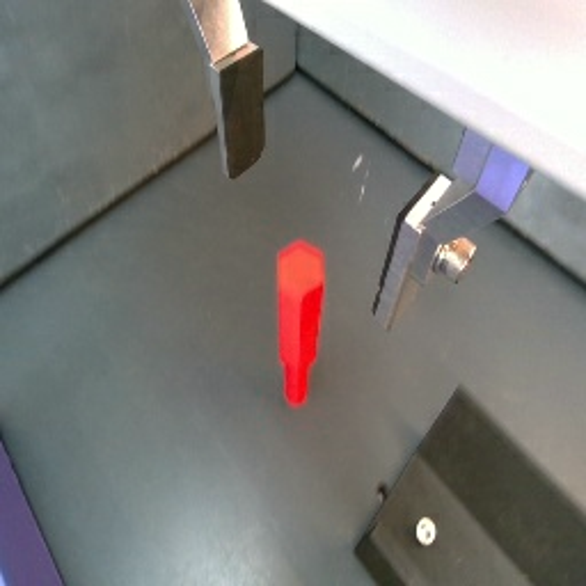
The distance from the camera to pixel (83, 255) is 28.9 cm.
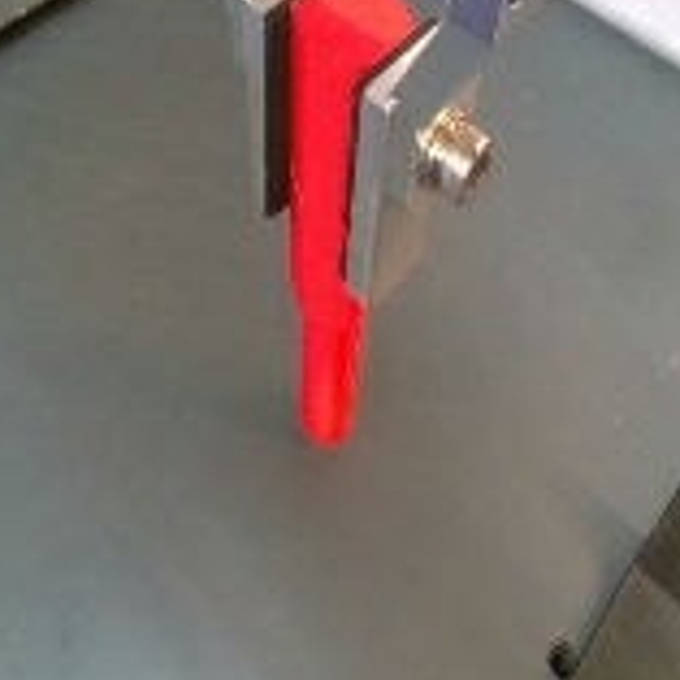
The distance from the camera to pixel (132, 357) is 20.8 cm.
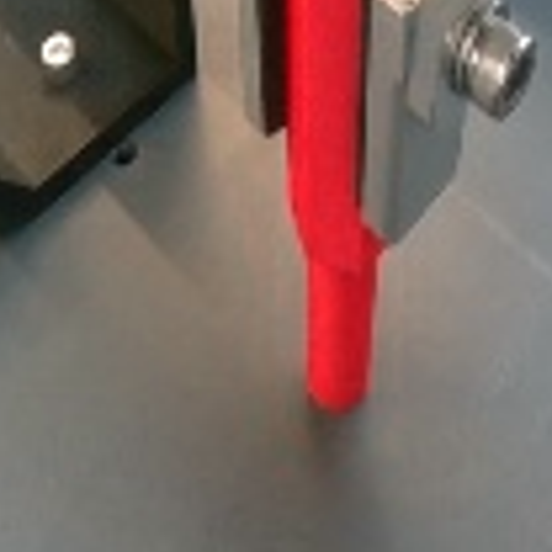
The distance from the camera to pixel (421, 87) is 12.1 cm.
